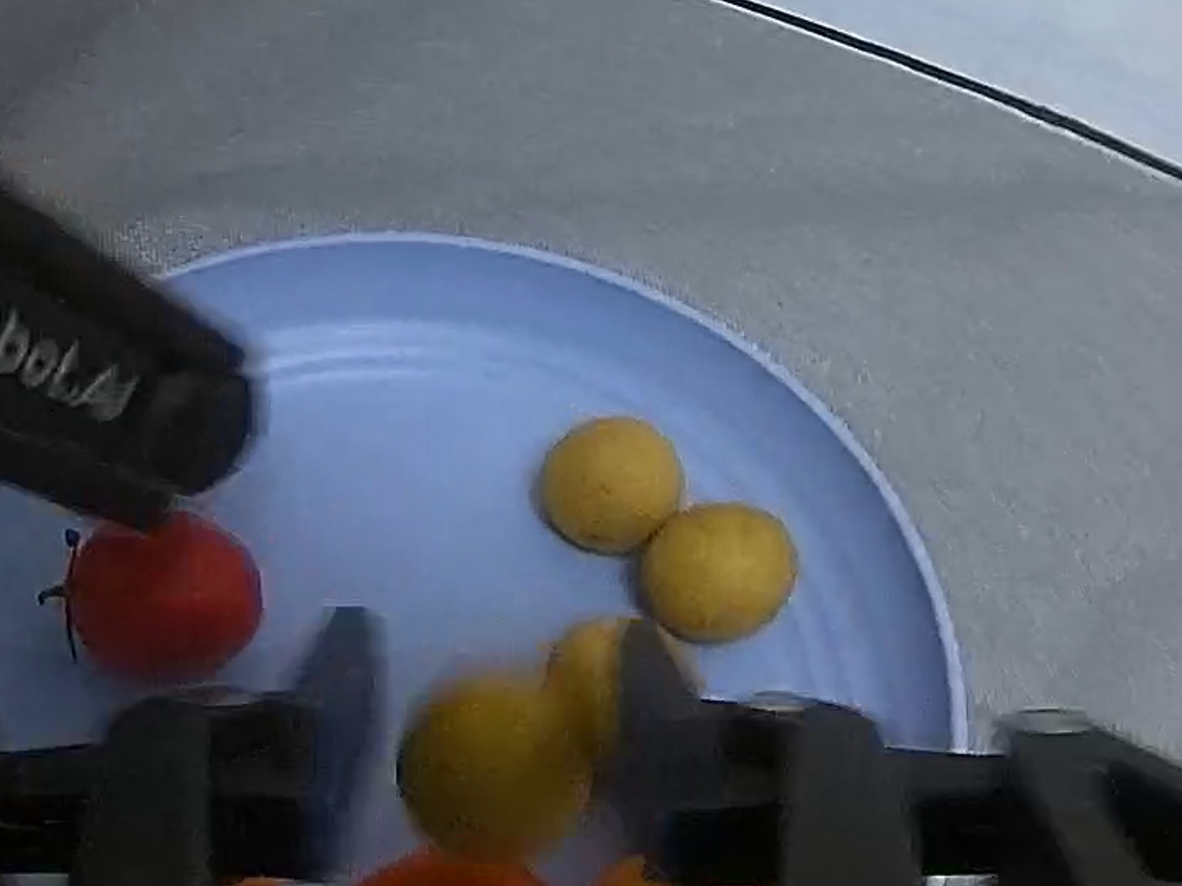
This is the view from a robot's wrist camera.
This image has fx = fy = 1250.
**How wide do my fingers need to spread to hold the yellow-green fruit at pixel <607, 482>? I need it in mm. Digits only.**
27

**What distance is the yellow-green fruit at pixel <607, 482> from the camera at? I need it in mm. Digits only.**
230

